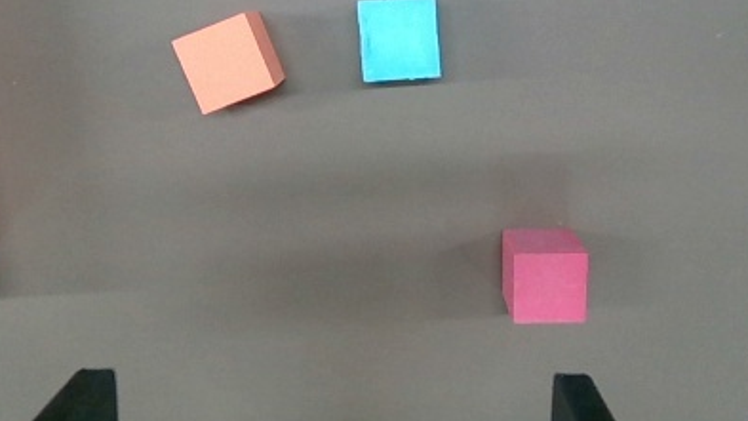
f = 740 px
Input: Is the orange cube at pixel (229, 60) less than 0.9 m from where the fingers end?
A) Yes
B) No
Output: A)
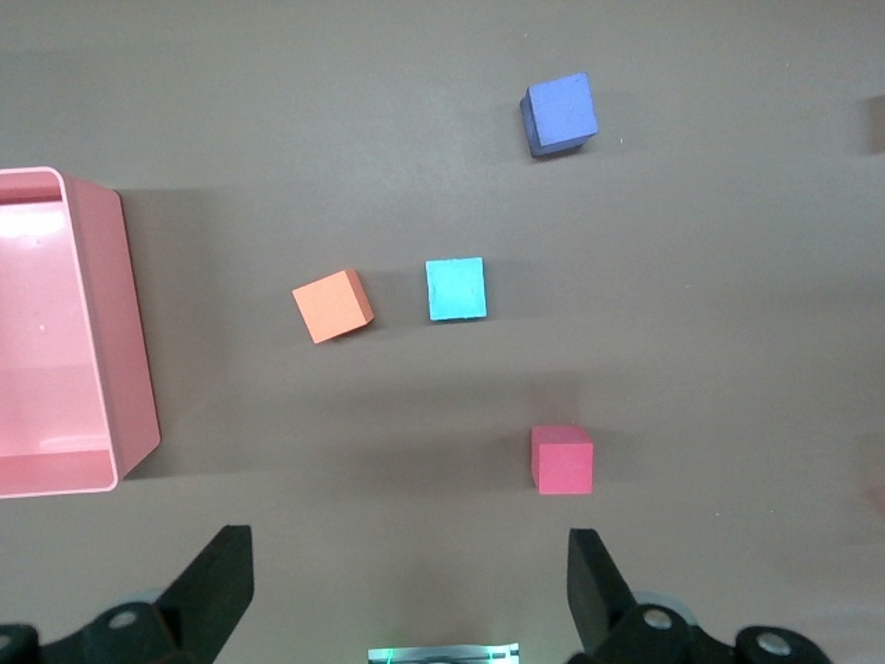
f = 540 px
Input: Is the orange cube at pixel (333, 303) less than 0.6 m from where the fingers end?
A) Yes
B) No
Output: A)
